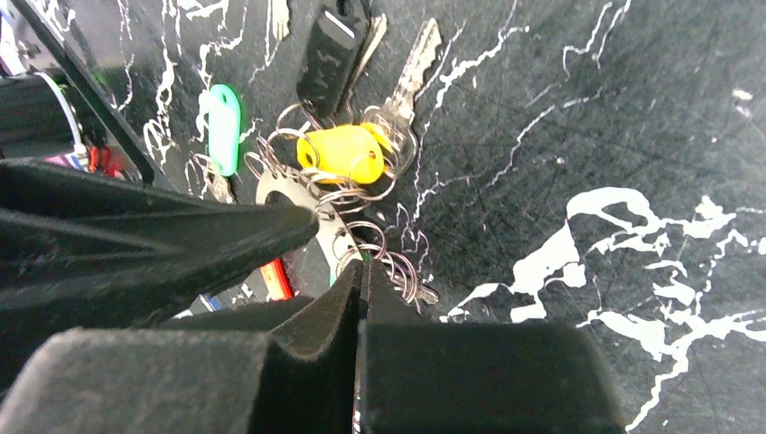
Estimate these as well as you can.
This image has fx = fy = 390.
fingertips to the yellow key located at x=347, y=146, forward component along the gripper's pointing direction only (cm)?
3.5 centimetres
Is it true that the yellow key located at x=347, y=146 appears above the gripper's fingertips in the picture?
yes
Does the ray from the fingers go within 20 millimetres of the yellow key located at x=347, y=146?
no
